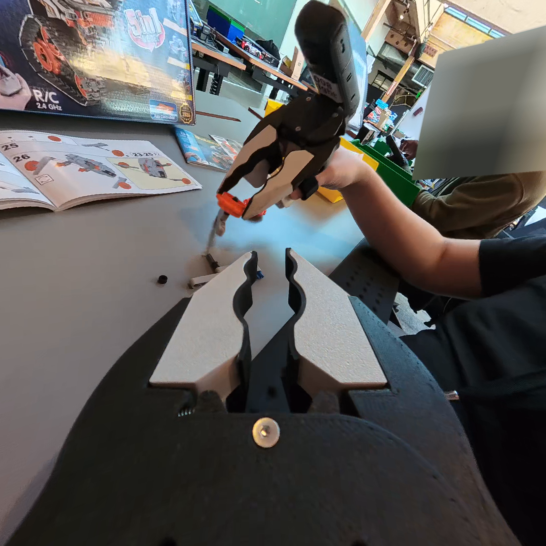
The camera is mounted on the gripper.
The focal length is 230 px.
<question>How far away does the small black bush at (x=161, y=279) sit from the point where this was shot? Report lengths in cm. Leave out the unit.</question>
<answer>21.1</answer>
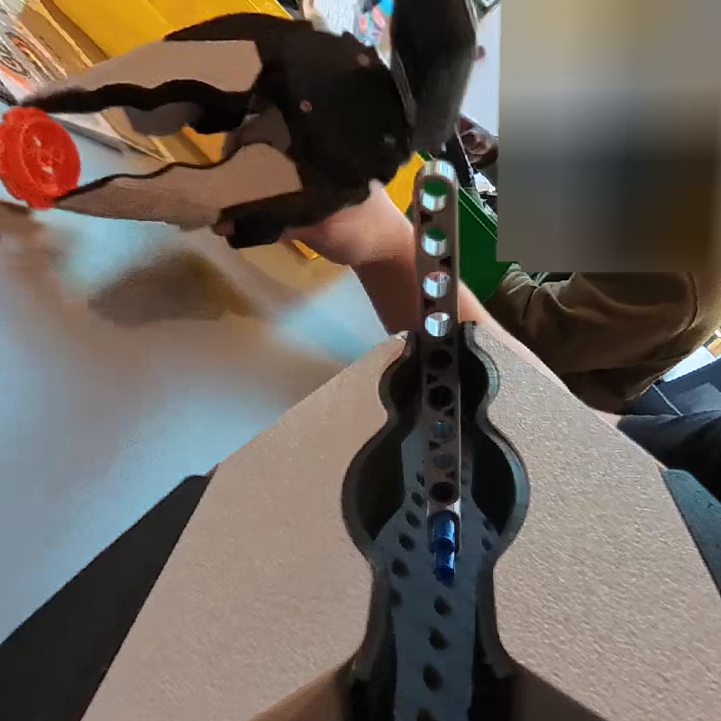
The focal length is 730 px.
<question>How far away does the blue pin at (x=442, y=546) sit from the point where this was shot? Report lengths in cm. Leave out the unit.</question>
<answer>15.0</answer>
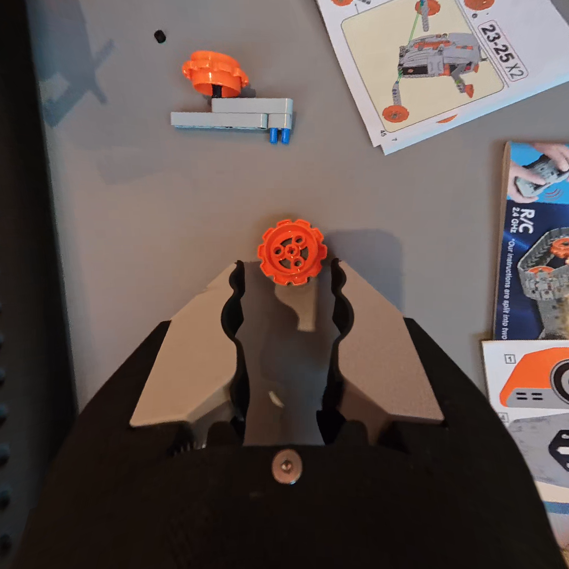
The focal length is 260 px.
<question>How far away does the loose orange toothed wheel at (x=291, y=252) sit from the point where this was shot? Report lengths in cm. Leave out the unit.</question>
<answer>15.4</answer>
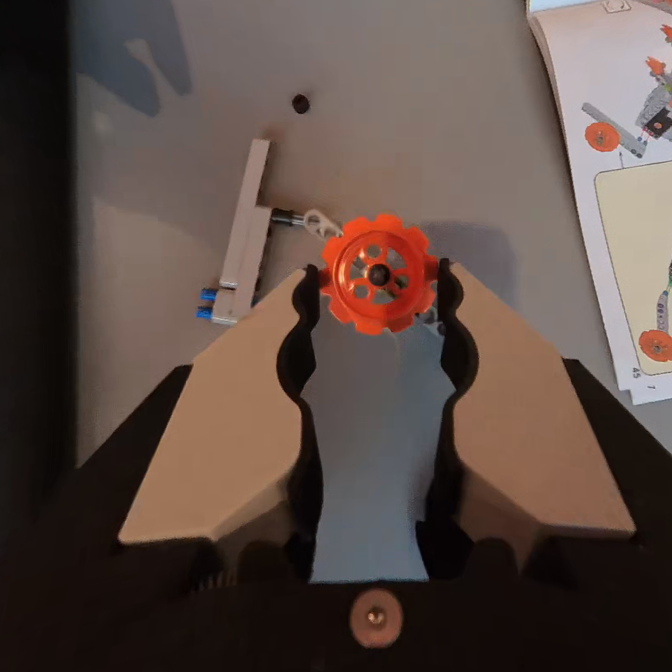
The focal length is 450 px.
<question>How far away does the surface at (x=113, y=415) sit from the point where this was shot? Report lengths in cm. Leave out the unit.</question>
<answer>20.7</answer>
